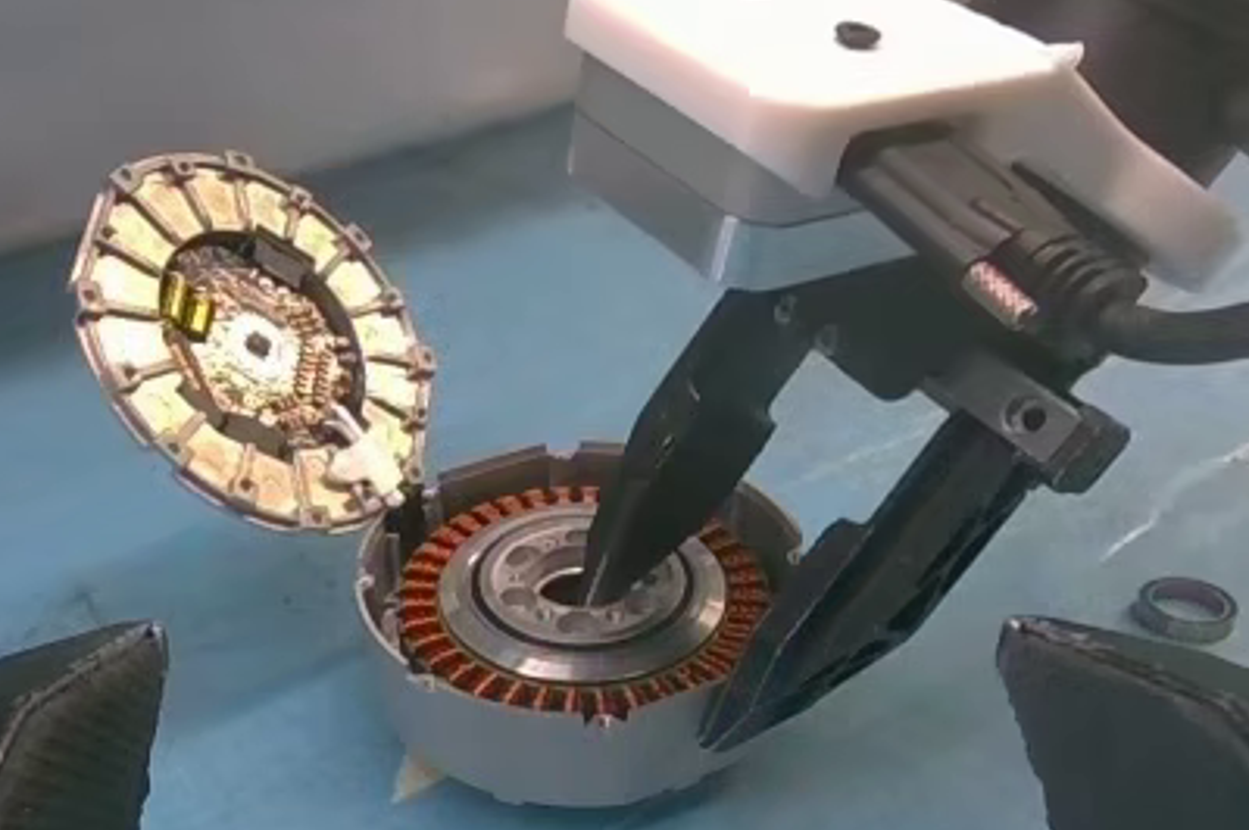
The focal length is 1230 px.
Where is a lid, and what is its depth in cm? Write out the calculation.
Position in the image: (245, 326)
Endpoints: (144, 159), (358, 522)
Span in pixels = sqrt((358 - 144)^2 + (522 - 159)^2) = 421 px
Actual span ≈ 8.8 cm
Depth = focal length * actual span / span in pixels = 1230 * 8.8 / 421 = 25.7 cm
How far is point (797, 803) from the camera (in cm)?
24.3
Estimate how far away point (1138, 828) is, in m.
0.083
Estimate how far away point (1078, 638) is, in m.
0.092
